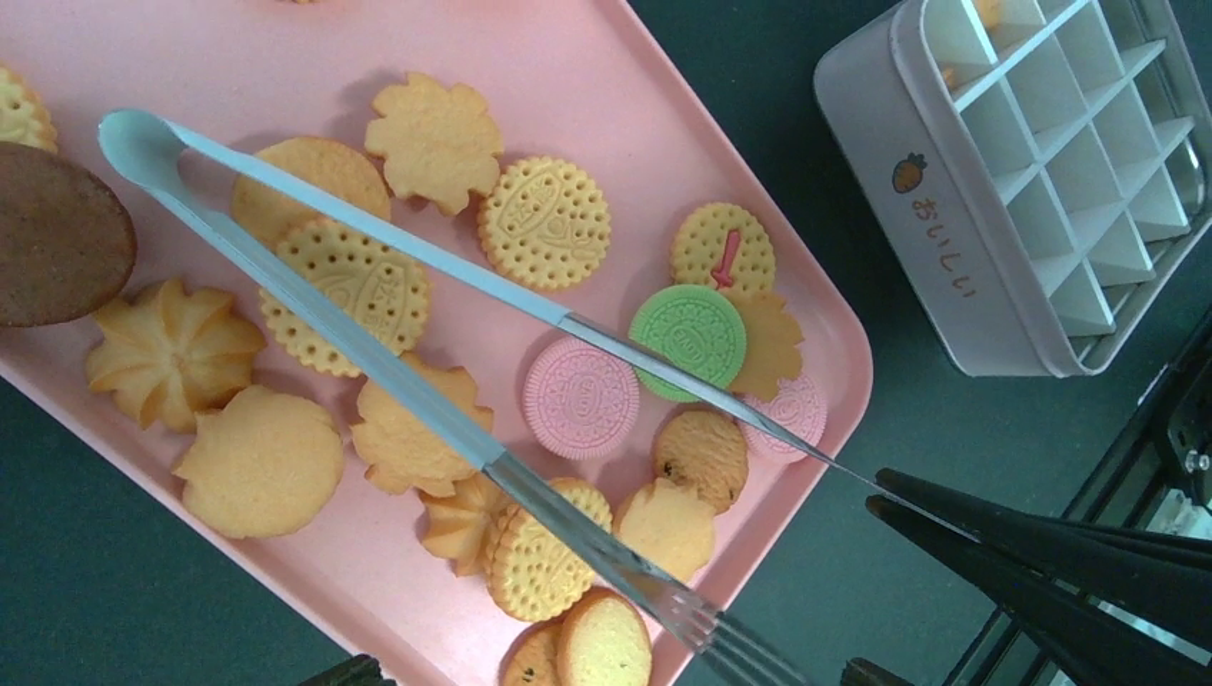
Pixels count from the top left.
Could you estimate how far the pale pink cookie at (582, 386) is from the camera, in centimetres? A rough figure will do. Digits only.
22
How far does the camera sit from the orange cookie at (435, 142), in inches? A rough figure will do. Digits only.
8
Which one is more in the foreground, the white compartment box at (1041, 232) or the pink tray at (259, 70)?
pink tray
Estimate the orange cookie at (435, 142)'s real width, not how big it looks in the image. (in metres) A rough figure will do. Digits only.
0.04
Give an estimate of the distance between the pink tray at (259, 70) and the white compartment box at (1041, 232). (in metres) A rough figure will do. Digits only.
0.32
